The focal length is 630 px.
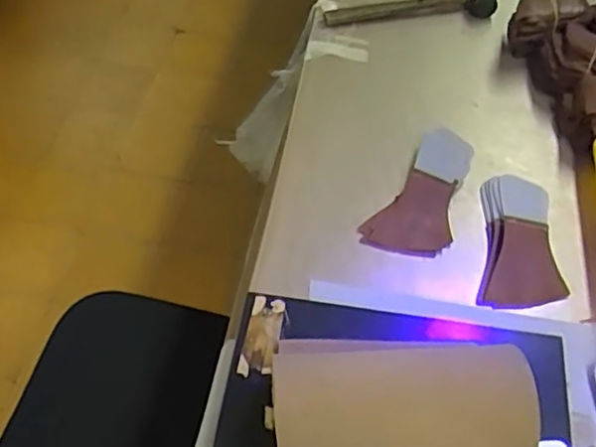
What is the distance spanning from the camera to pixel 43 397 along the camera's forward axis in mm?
928

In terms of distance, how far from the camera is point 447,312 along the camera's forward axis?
0.626 metres

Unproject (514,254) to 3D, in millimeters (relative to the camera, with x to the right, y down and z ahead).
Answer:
(227, 33, 666)

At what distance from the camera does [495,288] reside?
649 millimetres

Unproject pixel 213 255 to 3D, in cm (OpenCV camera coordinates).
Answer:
(-20.5, 7.8, 152.9)

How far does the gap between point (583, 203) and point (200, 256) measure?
0.996 metres

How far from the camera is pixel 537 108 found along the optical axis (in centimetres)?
80.3

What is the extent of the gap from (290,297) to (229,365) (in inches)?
3.50

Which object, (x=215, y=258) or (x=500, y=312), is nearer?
(x=500, y=312)

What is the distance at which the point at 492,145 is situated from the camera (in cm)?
76.3

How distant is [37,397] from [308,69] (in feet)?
2.010

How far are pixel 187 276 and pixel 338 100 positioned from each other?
835 millimetres

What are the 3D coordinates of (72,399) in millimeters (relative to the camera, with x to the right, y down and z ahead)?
(-336, 262, 940)

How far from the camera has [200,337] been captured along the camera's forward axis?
93.2 cm

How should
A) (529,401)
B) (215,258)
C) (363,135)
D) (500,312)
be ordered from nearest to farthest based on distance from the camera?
(529,401), (500,312), (363,135), (215,258)

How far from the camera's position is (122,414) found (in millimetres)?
944

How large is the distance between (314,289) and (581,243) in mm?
297

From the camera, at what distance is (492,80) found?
0.833 m

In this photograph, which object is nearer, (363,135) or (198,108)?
(363,135)

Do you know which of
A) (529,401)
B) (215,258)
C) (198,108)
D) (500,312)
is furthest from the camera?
(198,108)

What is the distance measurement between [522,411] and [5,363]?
4.391 feet

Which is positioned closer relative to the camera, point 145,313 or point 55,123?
point 145,313

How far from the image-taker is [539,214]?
0.686 meters
